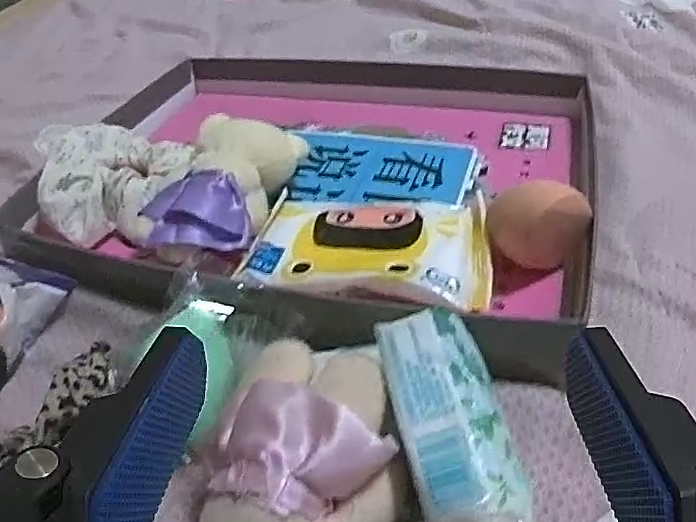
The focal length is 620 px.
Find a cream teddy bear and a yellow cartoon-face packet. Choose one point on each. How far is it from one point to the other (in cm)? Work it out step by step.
Cream teddy bear: pixel (303, 492), depth ≈ 15.8 cm
Yellow cartoon-face packet: pixel (426, 253), depth ≈ 26.9 cm
Offset in the image plane ≈ 6.9 cm
Depth offset = 26.9 − 15.8 = 11.1 cm
Straight-line distance = √(offset in the image plane² + depth offset²) = √(6.9² + 11.1²) = 13.1 cm
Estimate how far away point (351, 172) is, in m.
0.361
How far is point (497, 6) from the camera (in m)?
0.548
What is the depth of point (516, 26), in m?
0.494
